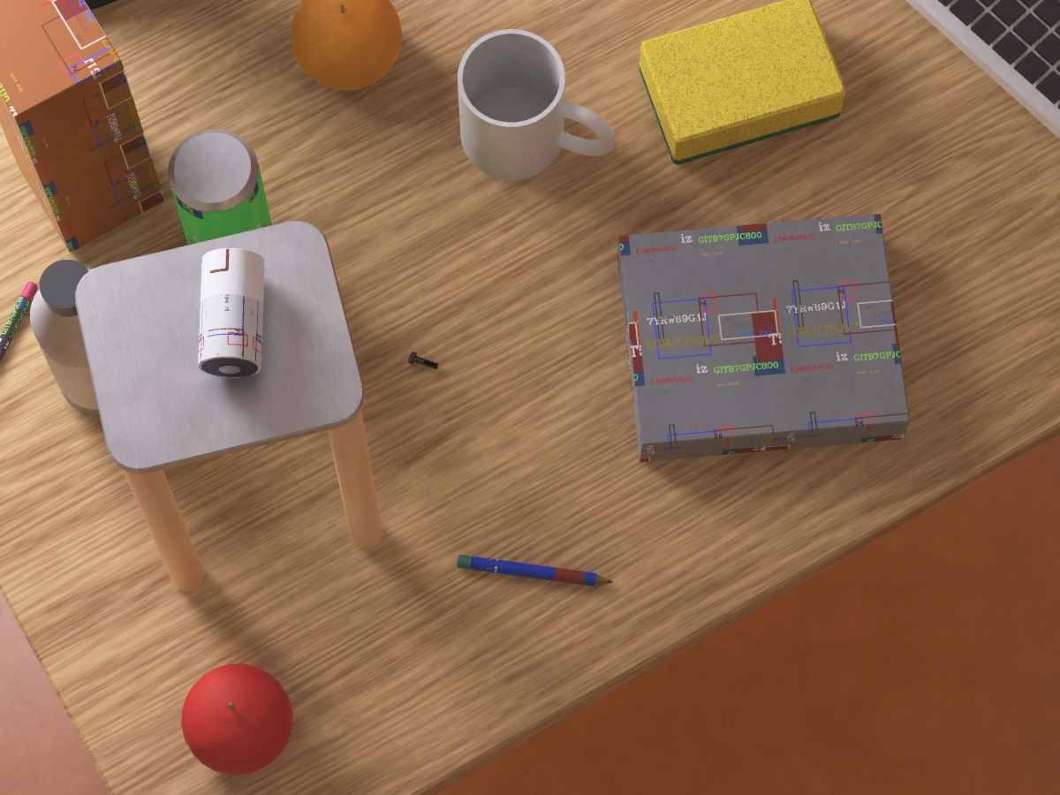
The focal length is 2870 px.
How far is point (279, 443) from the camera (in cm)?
176.0
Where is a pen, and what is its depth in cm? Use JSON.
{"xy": [531, 571], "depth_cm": 172.5}
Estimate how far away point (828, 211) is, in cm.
181.0
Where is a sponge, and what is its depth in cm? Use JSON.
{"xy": [741, 79], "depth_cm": 179.9}
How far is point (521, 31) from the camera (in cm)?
176.1
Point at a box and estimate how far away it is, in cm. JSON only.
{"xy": [72, 119], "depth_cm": 164.9}
